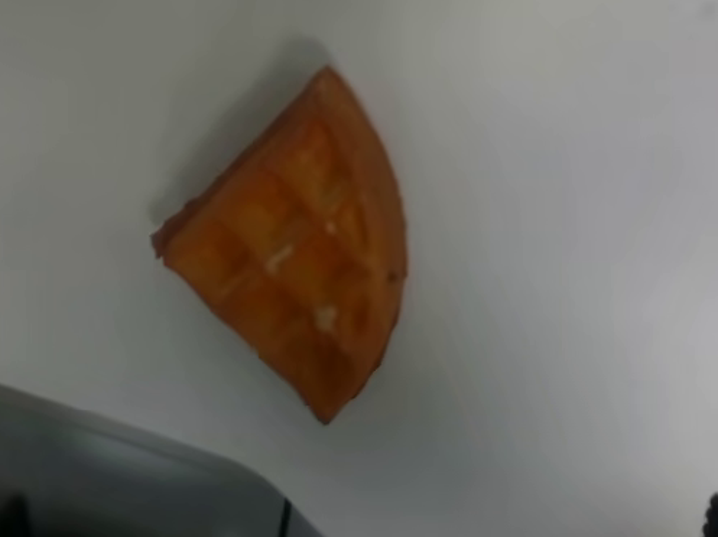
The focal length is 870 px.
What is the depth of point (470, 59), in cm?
27.0
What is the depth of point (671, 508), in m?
0.311
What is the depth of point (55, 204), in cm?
30.2
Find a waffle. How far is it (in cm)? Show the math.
Position in the image: (292, 246)
Edge pixels: (239, 157), (397, 315)
Size in pixels = sqrt((397 - 239)^2 + (315 - 157)^2) = 223 px
Physical size ≈ 6.9 cm
Depth = focal length * physical size / size in pixels = 870 * 6.9 / 223 = 26.9 cm
